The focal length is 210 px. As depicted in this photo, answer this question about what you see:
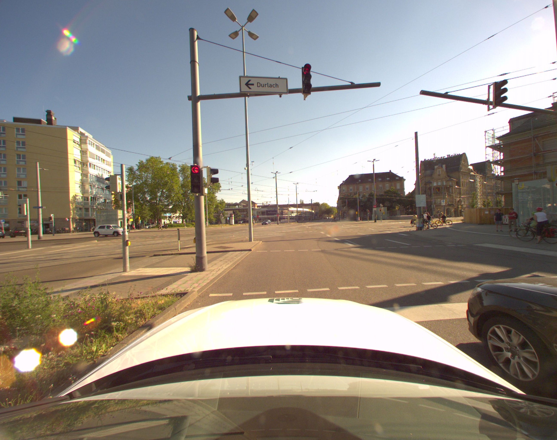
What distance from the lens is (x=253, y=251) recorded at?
9.99 meters

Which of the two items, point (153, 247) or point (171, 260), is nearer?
point (171, 260)

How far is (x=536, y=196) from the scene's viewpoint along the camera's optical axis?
61.4 feet

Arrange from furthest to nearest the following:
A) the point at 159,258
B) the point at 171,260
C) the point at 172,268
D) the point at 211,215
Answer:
the point at 211,215 → the point at 159,258 → the point at 171,260 → the point at 172,268

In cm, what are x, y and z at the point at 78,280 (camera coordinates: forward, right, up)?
(614, -599, -179)

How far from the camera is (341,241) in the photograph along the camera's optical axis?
47.2 ft

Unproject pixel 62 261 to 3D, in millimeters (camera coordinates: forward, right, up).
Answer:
(9217, -9742, -1871)

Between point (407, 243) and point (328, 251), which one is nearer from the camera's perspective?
point (328, 251)

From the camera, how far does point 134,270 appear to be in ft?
22.9

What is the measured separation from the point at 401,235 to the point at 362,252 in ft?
33.3

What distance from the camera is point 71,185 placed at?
150ft

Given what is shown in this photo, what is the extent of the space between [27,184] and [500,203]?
8212cm

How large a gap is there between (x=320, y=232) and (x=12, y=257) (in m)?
20.9

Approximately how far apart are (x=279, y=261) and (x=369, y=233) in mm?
14326

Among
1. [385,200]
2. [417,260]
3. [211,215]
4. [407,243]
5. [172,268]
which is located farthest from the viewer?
[385,200]

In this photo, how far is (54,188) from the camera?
146 feet

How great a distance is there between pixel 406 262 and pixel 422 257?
1699 millimetres

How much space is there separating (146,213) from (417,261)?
5805cm

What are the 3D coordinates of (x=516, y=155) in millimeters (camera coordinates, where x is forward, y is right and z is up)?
(25754, 28884, 7779)

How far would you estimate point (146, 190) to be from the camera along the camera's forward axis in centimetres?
5642

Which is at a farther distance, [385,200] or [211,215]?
[385,200]

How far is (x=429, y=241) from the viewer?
532 inches

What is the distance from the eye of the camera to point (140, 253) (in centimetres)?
1079
